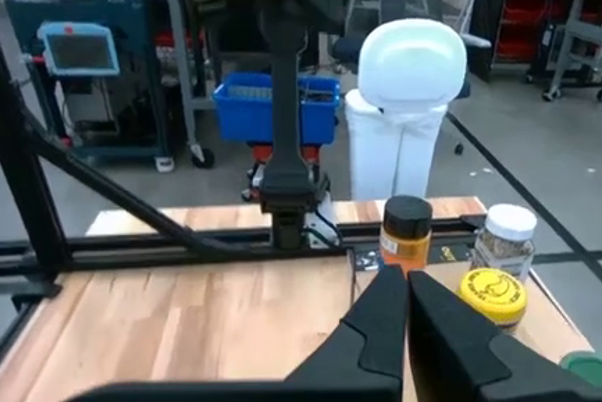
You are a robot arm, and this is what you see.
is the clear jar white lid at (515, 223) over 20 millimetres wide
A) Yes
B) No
A

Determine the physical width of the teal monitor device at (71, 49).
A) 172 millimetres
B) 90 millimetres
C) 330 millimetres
C

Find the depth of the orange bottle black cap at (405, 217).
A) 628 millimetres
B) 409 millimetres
B

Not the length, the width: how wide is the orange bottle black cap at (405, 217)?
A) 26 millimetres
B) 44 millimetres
B

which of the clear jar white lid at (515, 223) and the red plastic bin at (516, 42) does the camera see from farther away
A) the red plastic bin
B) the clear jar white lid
A

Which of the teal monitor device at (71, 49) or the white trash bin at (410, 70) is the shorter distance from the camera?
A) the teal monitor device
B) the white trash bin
B

